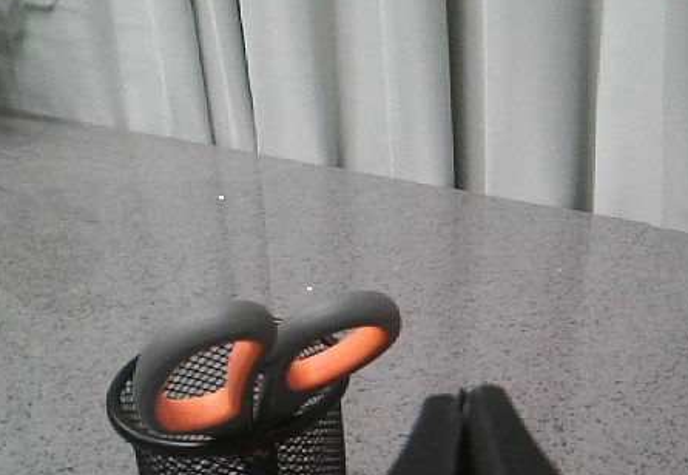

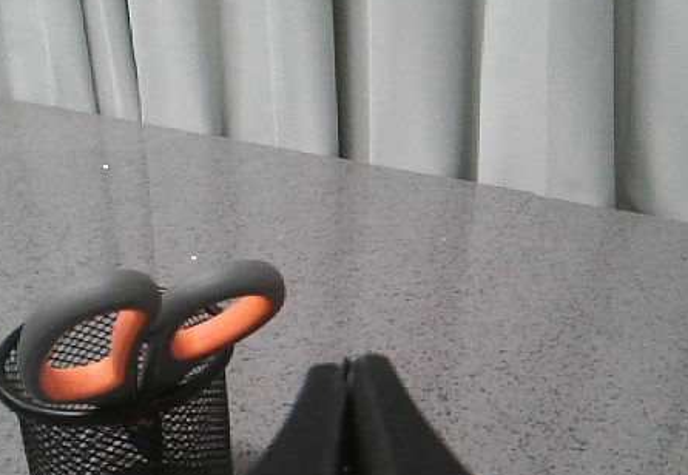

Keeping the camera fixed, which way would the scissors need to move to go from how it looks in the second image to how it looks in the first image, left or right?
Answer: right
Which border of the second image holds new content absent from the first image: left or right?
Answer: right
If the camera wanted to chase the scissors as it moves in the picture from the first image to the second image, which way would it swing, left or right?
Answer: left
